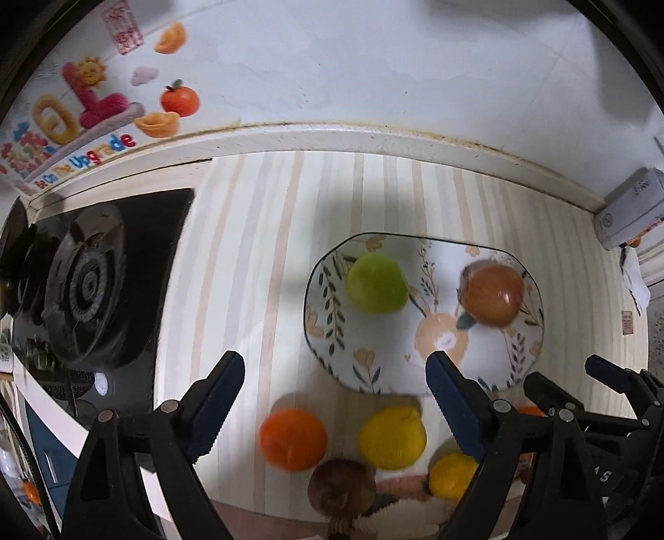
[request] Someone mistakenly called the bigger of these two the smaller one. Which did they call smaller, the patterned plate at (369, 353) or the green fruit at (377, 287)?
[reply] the patterned plate
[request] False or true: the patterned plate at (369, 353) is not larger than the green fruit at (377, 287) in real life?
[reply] false
